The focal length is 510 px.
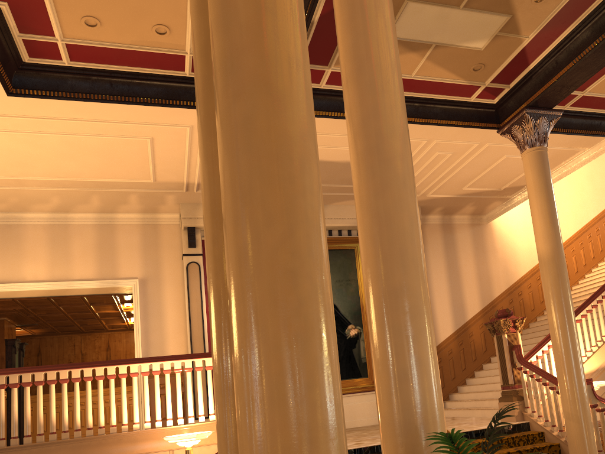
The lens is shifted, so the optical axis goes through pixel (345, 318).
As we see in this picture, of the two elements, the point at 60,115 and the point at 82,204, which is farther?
the point at 82,204

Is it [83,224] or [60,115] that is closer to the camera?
[60,115]

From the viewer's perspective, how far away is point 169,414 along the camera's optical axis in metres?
6.44

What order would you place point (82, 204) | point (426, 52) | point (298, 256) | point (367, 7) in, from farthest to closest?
point (82, 204)
point (426, 52)
point (367, 7)
point (298, 256)

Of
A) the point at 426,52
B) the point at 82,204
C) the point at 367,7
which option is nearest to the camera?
the point at 367,7

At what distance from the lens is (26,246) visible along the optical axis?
31.9ft

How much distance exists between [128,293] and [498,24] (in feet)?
27.4

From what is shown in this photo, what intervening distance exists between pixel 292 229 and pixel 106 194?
8.99 m

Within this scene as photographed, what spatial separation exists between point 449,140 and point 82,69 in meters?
5.64

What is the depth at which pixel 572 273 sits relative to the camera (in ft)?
44.9

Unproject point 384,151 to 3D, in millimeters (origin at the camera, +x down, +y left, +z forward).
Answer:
(-898, -213, 2756)

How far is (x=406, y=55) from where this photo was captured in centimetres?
622

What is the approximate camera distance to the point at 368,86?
2818mm

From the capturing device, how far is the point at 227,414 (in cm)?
232

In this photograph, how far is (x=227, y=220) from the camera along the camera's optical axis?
1.69 metres

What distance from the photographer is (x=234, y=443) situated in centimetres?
230

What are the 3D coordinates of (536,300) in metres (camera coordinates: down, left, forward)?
(-0.48, -4.96, 13.17)

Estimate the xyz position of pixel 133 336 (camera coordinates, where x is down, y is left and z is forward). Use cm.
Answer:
(53, 613, 1504)

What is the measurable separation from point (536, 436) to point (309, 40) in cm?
603

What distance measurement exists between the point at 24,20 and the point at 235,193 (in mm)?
5045

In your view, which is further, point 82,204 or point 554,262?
point 82,204

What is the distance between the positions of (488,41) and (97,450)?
6.68 metres

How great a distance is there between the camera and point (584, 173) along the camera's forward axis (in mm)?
14432
